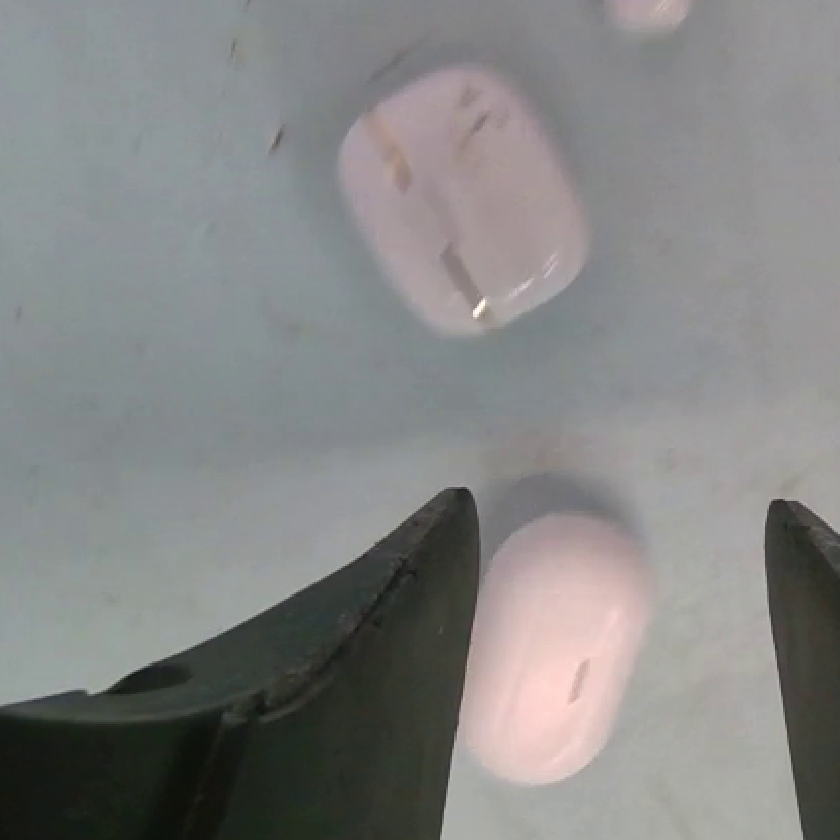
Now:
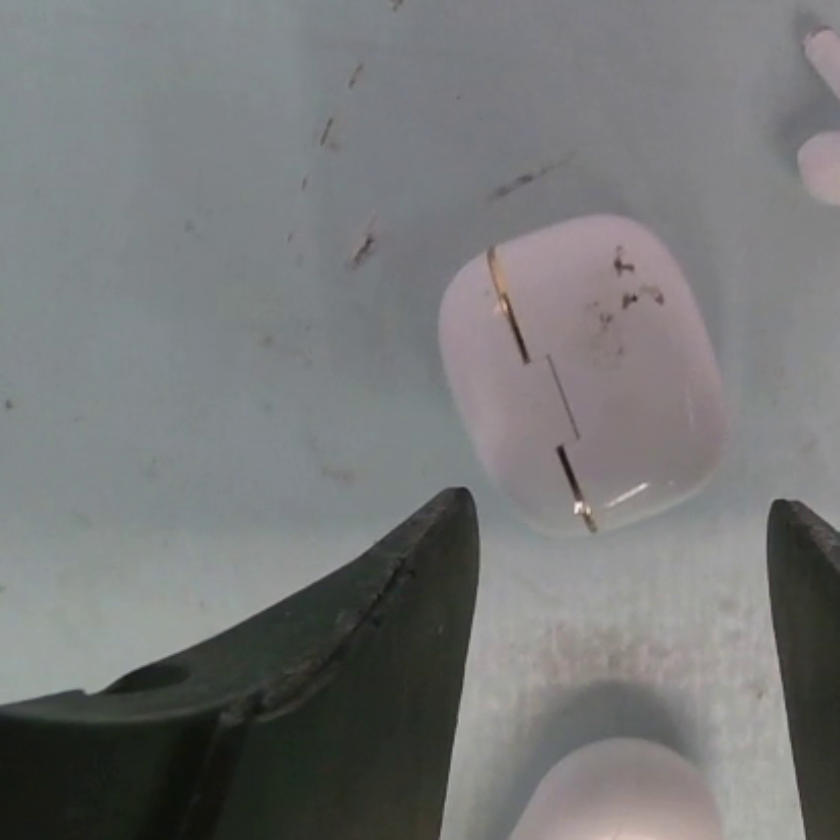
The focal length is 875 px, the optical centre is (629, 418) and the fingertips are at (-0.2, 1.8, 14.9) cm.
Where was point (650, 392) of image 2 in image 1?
[514, 193]
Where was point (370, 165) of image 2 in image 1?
[272, 74]
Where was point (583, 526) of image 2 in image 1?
[482, 324]
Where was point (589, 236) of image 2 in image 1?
[445, 82]
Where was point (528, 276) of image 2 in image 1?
[402, 122]
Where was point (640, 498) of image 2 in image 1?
[527, 292]
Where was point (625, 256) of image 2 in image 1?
[475, 89]
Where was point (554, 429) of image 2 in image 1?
[441, 236]
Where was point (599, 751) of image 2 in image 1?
[539, 527]
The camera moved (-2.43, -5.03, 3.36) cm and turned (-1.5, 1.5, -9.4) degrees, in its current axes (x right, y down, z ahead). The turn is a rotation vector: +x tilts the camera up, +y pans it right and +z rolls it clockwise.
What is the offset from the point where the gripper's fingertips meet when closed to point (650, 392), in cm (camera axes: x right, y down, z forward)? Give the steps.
In image 1: (514, 193)
Lens distortion: small
Corrected for the turn = (514, 193) rotated by (1.5, -1.5, 9.4) degrees = (530, 150)
Shift in y = 150 - 392 = -242 px
Pixels from centre = 150 - 418 = -268 px
Depth = (focal length * move down - pixels from centre * move ahead) / shift = (875 * (-5.03) - (-268) * 3.36) / (-242) = (-4401.25 - (-900.48)) / (-242) = -3500.77 / (-242) = 14.5 cm
Right of the camera = (x - centre x) * depth / focal length = (650 - 629) * 14.5 / 875 = 0.3 cm
Down from the camera = (y - centre y) * depth / focal length = (392 - 418) * 14.5 / 875 = -0.4 cm
Offset = (right, down, depth) - fingertips = (0.3, -0.4, 14.5) - (-0.2, 1.8, 14.9) = (0.5, -2.2, -0.4) cm
Is that point where the fingertips would close? maybe
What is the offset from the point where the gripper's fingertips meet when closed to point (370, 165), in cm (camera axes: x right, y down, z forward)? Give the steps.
In image 1: (272, 74)
Lens distortion: small
Corrected for the turn = (272, 74) rotated by (1.5, -1.5, 9.4) degrees = (305, -13)
Shift in y = -13 - 165 = -178 px
Pixels from centre = -13 - 418 = -431 px
Depth = (focal length * move down - pixels from centre * move ahead) / shift = (875 * (-5.03) - (-431) * 3.36) / (-178) = (-4401.25 - (-1448.16)) / (-178) = -2953.09 / (-178) = 16.6 cm
Right of the camera = (x - centre x) * depth / focal length = (370 - 629) * 16.6 / 875 = -4.9 cm
Down from the camera = (y - centre y) * depth / focal length = (165 - 418) * 16.6 / 875 = -4.8 cm
Offset = (right, down, depth) - fingertips = (-4.9, -4.8, 16.6) - (-0.2, 1.8, 14.9) = (-4.7, -6.6, 1.7) cm
Is that point where the fingertips would close? no
